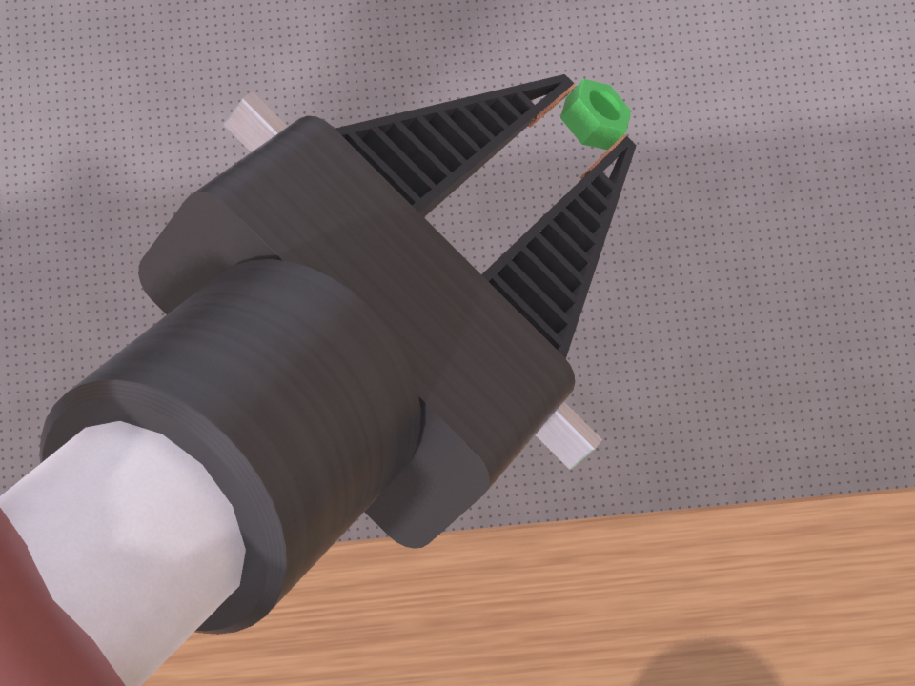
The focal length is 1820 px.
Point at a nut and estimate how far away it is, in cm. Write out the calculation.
Location: (596, 114)
Endpoints: (572, 91), (619, 137)
Size in pixels = √((619 − 572)² + (137 − 91)²) = 66 px
True size ≈ 2.1 cm
Distance = focal length × true size ÷ size in pixels = 1820 × 2.1 ÷ 66 = 57.9 cm
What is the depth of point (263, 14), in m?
1.774
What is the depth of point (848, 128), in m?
1.748
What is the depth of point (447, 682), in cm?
77.3
